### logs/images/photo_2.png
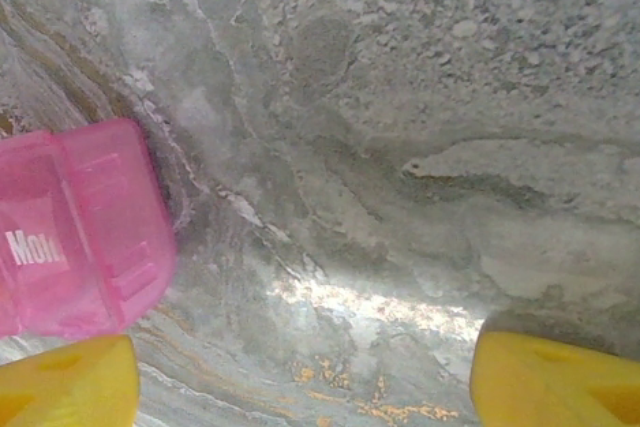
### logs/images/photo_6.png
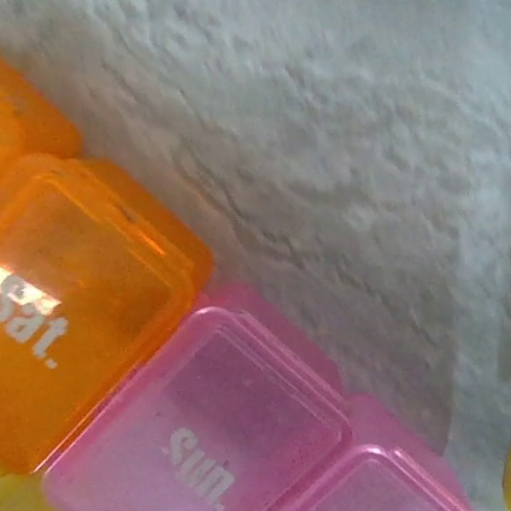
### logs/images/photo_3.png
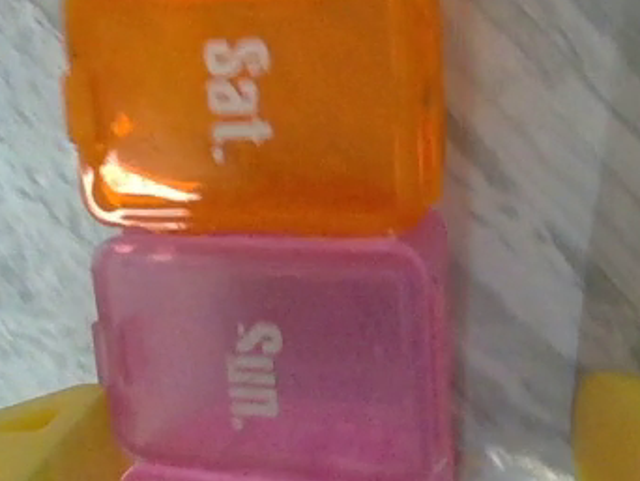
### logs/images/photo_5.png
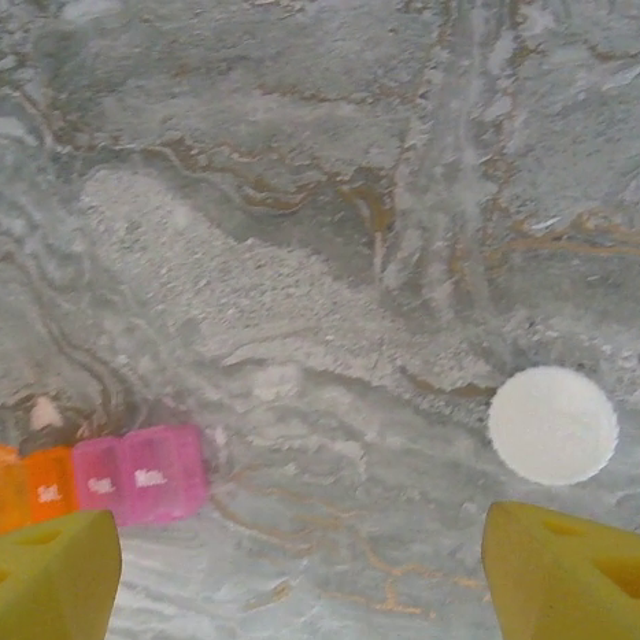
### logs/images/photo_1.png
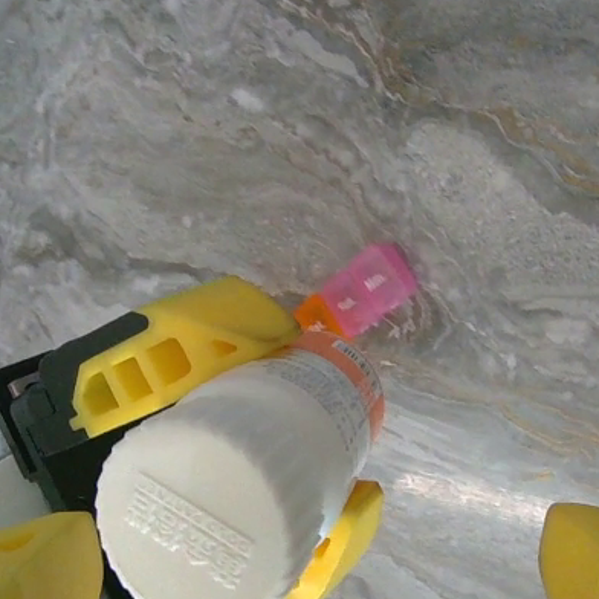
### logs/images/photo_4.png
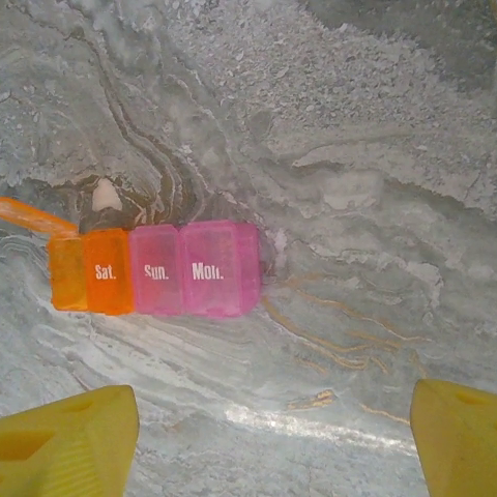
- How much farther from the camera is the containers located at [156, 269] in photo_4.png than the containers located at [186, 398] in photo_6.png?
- 4.2 inches
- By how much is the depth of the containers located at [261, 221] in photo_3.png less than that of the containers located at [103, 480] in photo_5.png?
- 6.3 inches
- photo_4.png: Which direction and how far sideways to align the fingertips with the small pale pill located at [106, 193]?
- left: 3.5 inches
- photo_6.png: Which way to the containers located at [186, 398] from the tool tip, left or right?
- left
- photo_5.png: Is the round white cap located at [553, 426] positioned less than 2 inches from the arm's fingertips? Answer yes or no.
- no
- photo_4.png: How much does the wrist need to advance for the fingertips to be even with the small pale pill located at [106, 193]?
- 5.6 inches
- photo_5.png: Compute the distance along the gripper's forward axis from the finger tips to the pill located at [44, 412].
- 6.6 inches
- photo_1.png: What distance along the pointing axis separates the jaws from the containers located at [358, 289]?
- 11.1 inches
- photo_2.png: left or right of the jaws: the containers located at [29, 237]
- left
